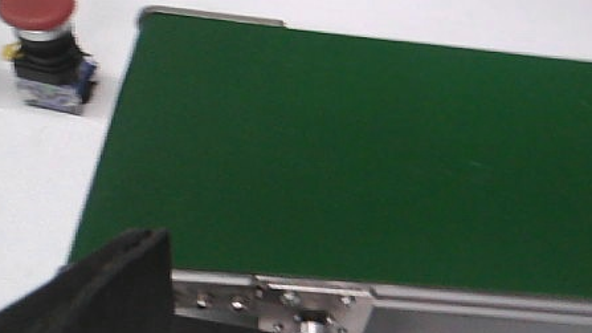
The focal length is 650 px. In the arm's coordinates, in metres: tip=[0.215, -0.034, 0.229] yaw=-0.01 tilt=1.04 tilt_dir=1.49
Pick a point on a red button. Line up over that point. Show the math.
Red button: pixel (36, 1)
Where the gripper would land: below the image
Error right in the image ~ -0.166 m
Error up in the image ~ 0.216 m
Image right, in the arm's axes = (cos(yaw), sin(yaw)) = (cos(-0.01), sin(-0.01)) = (1.000, -0.010)
Image up, in the arm's axes = (-sin(yaw), cos(yaw)) = (0.010, 1.000)
Move = error right * image right + error up * image up = -0.166 * (1.000, -0.010) + 0.216 * (0.010, 1.000) = (-0.164, 0.218) m
Goal = tip + move = (0.215, -0.034) + (-0.164, 0.218) = (0.051, 0.184) m
Distance to move = sqrt((-0.164)**2 + 0.218**2) = 0.273 m
Lined up to begin with (within 0.02 m)? 0.273 >= 0.02, so no
